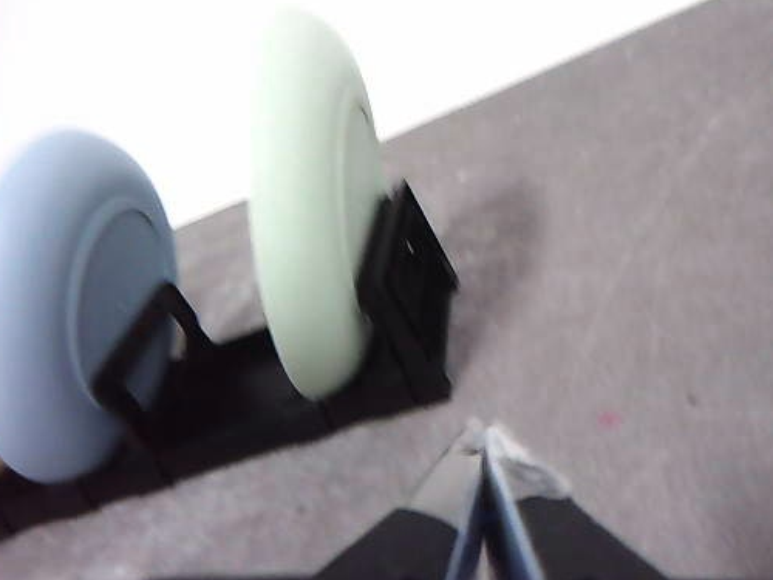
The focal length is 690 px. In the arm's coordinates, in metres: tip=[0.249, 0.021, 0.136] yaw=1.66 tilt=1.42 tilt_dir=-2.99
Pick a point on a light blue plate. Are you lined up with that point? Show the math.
Light blue plate: at (76, 231)
Where the gripper would land if it went straight down: below the image
Error right in the image ≈ -0.213 m
Error up in the image ≈ 0.223 m
Image right, in the arm's axes = (cos(yaw), sin(yaw)) = (cos(1.66), sin(1.66)) = (-0.089, 0.996)
Image up, in the arm's axes = (-sin(yaw), cos(yaw)) = (-0.996, -0.089)
Move = error right × image right + error up × image up = -0.213 × (-0.089, 0.996) + 0.223 × (-0.996, -0.089) = (-0.203, -0.232) m
Target = tip + move = (0.249, 0.021) + (-0.203, -0.232) = (0.046, -0.211) m
Length of the move = √((-0.203)² + (-0.232)²) = 0.308 m
Lined up (within 0.02 m)? 0.308 ≥ 0.02, so no
